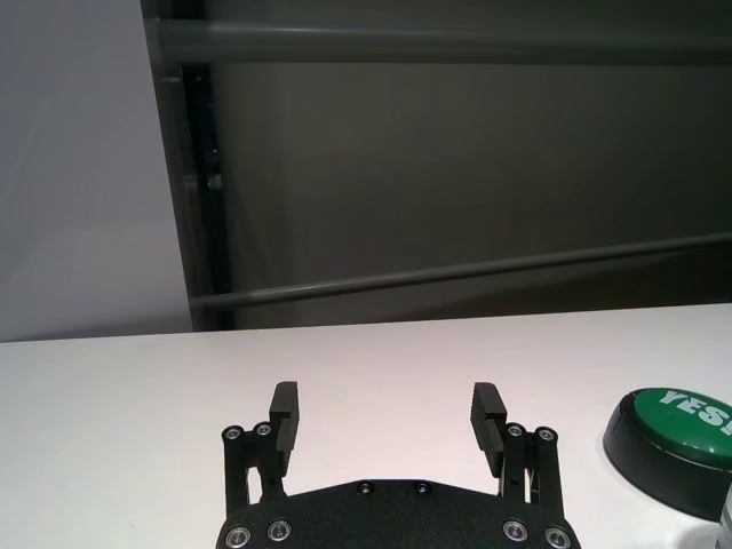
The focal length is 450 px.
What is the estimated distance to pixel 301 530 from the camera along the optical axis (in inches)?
3.75

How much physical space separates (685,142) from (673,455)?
987 mm

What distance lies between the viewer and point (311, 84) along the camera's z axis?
2.489 feet

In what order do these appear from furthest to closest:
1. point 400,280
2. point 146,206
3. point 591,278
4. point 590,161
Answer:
1. point 591,278
2. point 590,161
3. point 400,280
4. point 146,206

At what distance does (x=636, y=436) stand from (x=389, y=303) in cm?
68.7

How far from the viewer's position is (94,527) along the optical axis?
0.740ft

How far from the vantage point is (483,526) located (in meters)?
0.096

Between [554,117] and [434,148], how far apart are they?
0.258 m

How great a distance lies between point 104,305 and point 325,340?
228 millimetres

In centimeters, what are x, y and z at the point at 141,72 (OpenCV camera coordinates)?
(-19.5, -17.8, 39.2)

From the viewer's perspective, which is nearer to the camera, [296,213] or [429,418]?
[429,418]

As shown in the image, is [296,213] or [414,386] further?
[296,213]

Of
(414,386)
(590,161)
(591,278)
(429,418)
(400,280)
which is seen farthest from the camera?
(591,278)

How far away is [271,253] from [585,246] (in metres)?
0.685

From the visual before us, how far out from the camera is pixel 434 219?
2.907 ft

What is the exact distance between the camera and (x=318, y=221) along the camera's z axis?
837 mm

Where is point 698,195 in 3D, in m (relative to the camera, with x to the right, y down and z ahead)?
(0.764, -0.180, 1.009)

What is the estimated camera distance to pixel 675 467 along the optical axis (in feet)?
0.759

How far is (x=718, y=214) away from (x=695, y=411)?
1045mm

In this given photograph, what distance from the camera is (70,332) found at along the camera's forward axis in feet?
1.474

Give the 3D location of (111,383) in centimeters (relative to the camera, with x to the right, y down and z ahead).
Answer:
(-20.0, 8.7, 35.4)

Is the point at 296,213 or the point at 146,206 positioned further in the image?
the point at 296,213

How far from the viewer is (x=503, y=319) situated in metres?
0.458
